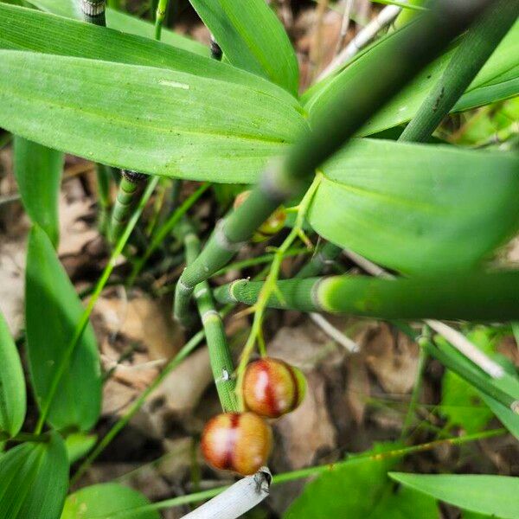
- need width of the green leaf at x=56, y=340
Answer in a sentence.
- Side to side, the width of the green leaf at x=56, y=340 is about 1.3 cm.
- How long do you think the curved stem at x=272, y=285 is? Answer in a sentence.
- Measured end to end, the curved stem at x=272, y=285 is approximately 3.0 cm.
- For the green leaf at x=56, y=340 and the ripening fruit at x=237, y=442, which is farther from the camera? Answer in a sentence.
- Of the green leaf at x=56, y=340 and the ripening fruit at x=237, y=442, the more distant from the viewpoint is the green leaf.
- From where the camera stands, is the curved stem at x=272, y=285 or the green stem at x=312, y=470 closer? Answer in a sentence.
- Between the green stem at x=312, y=470 and the curved stem at x=272, y=285, the nearer to the camera turns out to be the curved stem.
